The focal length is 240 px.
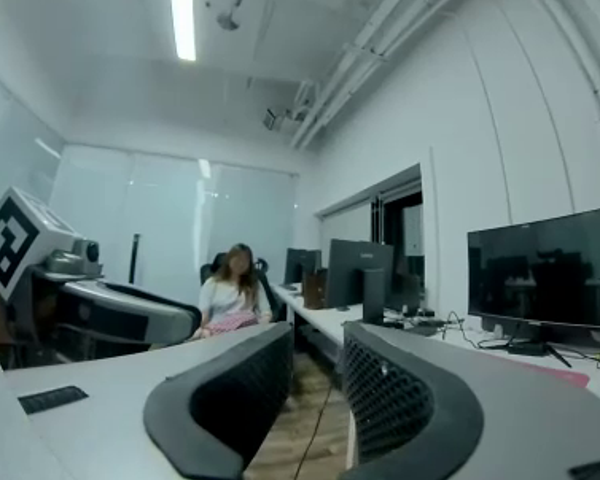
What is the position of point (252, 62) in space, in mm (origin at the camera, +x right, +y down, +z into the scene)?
(-660, -2309, 2633)

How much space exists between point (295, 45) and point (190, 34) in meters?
1.312

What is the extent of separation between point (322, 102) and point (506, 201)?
213.9 cm

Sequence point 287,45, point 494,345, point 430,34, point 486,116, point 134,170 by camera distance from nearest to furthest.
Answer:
point 494,345 < point 486,116 < point 430,34 < point 287,45 < point 134,170

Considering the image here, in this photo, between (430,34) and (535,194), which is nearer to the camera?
(535,194)

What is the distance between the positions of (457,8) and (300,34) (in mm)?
1741

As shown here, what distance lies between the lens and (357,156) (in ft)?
7.867

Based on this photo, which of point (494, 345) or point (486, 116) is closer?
point (494, 345)

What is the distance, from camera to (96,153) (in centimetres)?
263.6

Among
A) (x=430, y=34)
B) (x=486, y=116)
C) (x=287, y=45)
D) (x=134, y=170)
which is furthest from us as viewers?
(x=134, y=170)

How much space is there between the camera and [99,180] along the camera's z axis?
2663mm

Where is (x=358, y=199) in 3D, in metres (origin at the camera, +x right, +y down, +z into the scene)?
(0.644, -0.437, 2.546)

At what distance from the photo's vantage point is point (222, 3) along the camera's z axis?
1.790 meters

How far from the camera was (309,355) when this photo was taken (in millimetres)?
2705

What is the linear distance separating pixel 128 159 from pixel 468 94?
12.379 feet

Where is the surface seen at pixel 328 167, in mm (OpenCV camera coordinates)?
(389, -981, 3144)

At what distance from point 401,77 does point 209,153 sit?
8.538 ft

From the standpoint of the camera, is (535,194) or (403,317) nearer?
(535,194)

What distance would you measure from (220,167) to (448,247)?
2.938m

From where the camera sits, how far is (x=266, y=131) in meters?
3.382

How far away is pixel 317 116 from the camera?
9.152 ft

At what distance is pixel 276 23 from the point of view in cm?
200.2

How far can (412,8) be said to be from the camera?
1.093m
